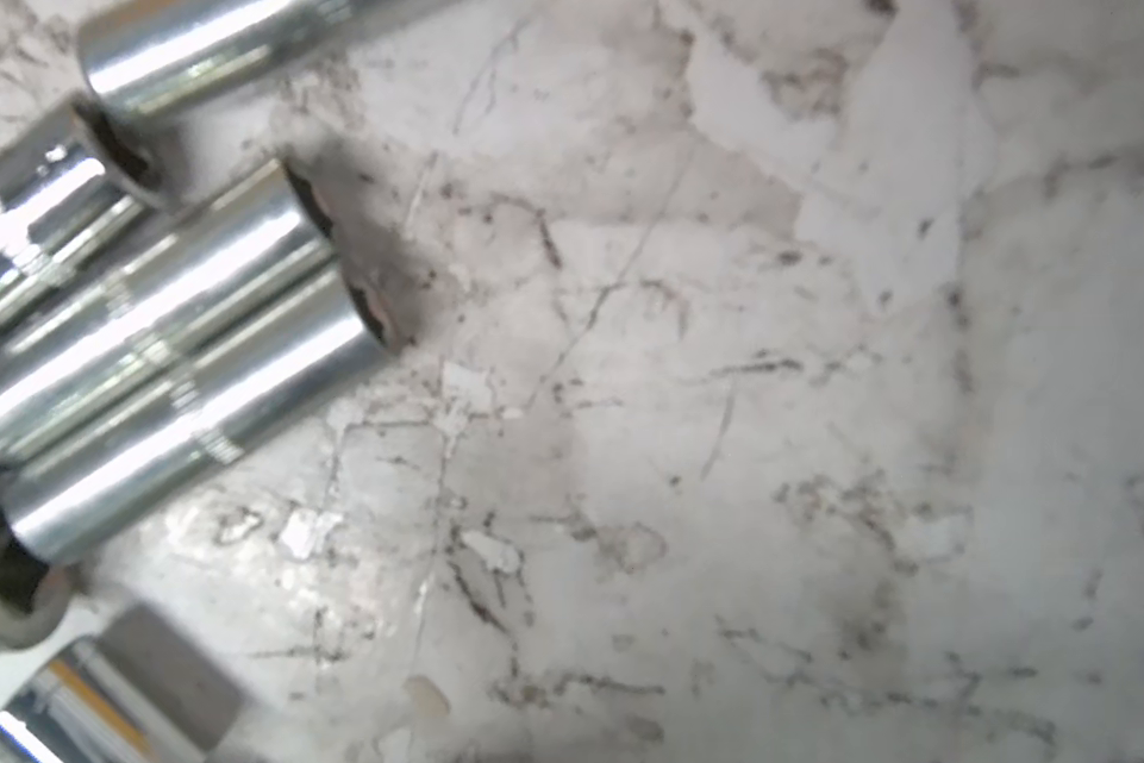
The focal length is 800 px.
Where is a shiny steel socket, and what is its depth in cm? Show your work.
Location: (158, 295)
Edge pixels: (99, 258), (171, 365)
Size in the image = sqrt((171 - 99)^2 + (365 - 258)^2) = 129 px
True size ≈ 1.4 cm
Distance = focal length * true size / size in the image = 800 * 1.4 / 129 = 8.7 cm
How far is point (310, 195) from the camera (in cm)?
8.8
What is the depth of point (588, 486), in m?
0.092
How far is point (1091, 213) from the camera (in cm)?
8.1
